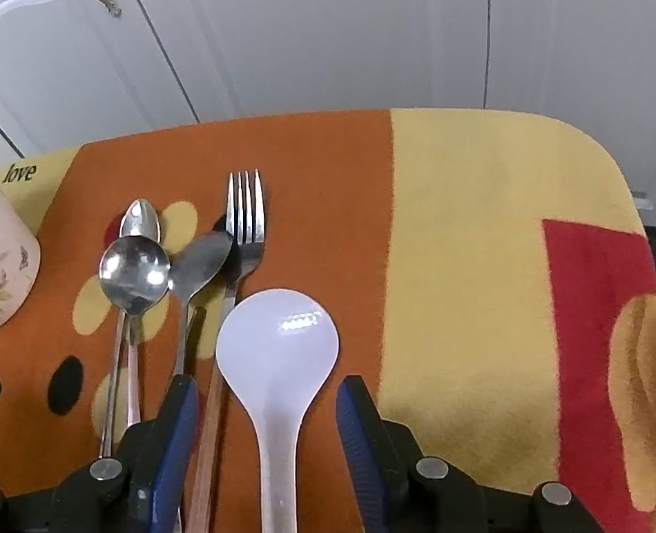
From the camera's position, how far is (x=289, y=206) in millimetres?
242

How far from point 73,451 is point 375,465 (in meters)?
0.18

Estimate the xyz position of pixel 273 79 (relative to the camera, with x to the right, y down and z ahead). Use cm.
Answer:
(-7.1, -26.9, 56.7)

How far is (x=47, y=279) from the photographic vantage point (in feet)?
0.80

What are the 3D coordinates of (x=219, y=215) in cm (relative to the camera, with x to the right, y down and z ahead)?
(-6.4, -3.0, 24.7)

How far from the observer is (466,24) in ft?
1.49

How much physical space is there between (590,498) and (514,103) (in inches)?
21.60

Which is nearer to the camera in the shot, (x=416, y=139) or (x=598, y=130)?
(x=416, y=139)

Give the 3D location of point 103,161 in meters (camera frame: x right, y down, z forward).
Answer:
(-0.179, -0.088, 0.303)

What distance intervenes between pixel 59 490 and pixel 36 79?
0.76 meters

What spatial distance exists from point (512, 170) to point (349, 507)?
0.20 metres

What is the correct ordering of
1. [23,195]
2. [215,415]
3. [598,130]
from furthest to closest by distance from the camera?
[598,130], [23,195], [215,415]

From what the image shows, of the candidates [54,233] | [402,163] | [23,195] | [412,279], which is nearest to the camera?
[412,279]

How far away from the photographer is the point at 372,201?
235 mm

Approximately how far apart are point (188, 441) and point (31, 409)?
0.569 ft

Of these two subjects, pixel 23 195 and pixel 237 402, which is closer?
pixel 237 402

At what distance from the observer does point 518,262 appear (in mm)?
201

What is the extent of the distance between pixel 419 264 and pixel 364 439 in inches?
5.14

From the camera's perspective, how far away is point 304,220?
23.5 centimetres

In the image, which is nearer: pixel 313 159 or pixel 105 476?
pixel 105 476

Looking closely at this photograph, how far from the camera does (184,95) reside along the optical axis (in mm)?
600

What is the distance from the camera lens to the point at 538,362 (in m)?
0.17

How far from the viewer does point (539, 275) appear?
0.20m
